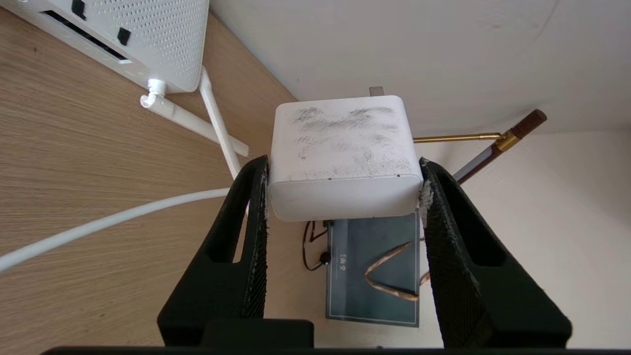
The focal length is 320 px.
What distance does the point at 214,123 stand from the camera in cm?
30.6

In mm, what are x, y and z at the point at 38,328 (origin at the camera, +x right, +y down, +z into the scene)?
(-158, 85, 182)

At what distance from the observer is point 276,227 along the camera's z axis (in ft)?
1.733

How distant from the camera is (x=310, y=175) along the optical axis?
12.1cm

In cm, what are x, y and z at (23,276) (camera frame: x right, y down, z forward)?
(-16.1, 5.3, 17.6)

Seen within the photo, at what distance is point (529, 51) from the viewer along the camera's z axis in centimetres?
41.6

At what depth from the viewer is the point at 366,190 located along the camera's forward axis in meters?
0.124

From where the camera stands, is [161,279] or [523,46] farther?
[523,46]

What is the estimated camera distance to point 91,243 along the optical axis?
0.215 metres

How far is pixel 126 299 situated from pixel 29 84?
15.7cm

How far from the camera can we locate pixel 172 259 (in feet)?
0.948

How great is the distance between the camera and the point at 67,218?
200mm

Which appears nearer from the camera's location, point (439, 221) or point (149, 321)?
point (439, 221)

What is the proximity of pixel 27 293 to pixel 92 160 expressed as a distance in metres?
0.087

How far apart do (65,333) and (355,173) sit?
0.209 meters

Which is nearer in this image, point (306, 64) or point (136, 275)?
point (136, 275)

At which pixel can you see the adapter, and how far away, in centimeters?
(343, 157), 12.5 centimeters

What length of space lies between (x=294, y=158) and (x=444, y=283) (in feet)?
0.226
